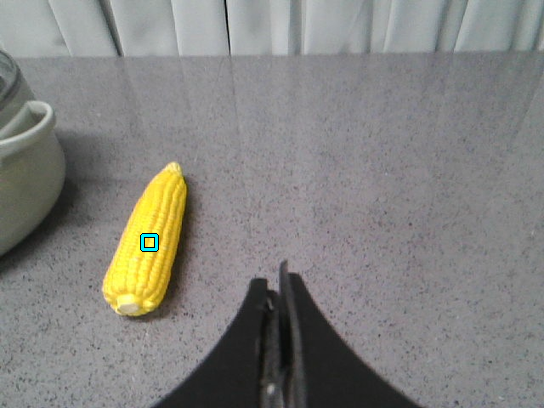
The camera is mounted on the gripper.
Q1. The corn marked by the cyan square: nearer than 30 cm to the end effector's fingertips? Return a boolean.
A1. true

